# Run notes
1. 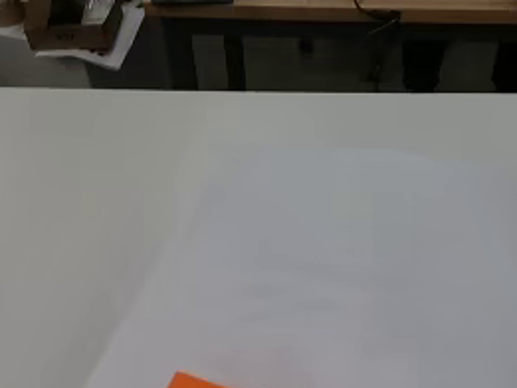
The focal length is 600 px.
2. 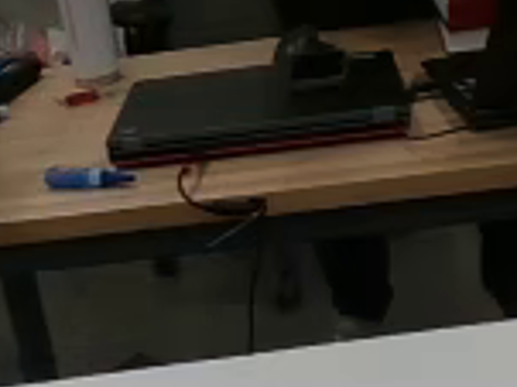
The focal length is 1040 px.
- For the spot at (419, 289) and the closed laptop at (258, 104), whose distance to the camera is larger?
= spot at (419, 289)
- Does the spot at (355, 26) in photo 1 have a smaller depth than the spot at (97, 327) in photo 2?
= Yes
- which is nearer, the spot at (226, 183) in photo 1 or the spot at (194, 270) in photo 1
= spot at (194, 270) in photo 1
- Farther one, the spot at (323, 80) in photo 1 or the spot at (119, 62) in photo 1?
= spot at (323, 80) in photo 1
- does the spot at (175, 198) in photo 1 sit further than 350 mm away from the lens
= Yes
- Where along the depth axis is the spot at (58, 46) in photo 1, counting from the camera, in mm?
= 1532
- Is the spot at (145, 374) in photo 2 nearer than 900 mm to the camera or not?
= Yes
